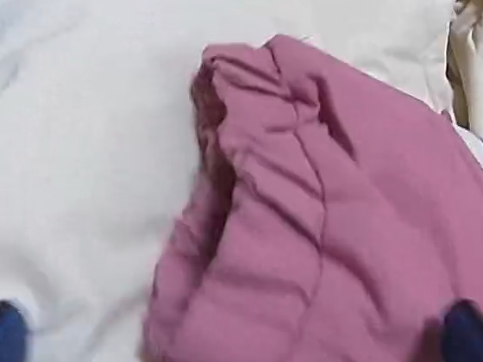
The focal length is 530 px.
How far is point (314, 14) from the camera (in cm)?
28.8
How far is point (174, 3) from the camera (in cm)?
19.9
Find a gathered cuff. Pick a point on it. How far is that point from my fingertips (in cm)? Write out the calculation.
Where the fingertips would meet: at (231, 294), depth: about 13.1 cm
Gathered cuff: at (257, 91), depth: about 15.7 cm
Ahead = object depth - fingertip depth = 15.7 - 13.1 = 2.6 cm
Right of the fingertips: about 0.8 cm
Down from the fingertips: about -5.4 cm
Distance = sqrt(ahead^2 + right^2 + down^2) = sqrt(2.6^2 + 0.8^2 + (-5.4)^2) = 6.0 cm
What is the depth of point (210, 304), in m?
0.120
